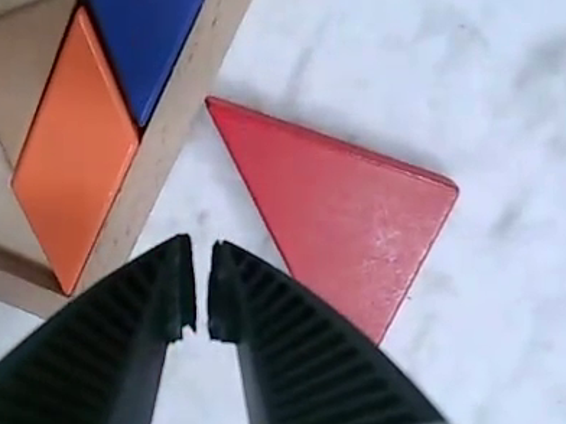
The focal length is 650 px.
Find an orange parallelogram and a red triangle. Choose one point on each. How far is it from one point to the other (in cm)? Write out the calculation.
Orange parallelogram: pixel (81, 146), depth ≈ 16.1 cm
Red triangle: pixel (354, 215), depth ≈ 17.1 cm
Gap in the image plane ≈ 7.2 cm
Depth gap = 17.1 - 16.1 = 1.0 cm
Straight-line distance = √(gap in the image plane² + depth gap²) = √(7.2² + 1.0²) = 7.3 cm
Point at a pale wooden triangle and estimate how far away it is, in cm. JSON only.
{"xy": [7, 54], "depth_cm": 16.0}
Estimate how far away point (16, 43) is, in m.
0.159
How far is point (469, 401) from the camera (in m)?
0.202
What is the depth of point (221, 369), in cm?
19.6
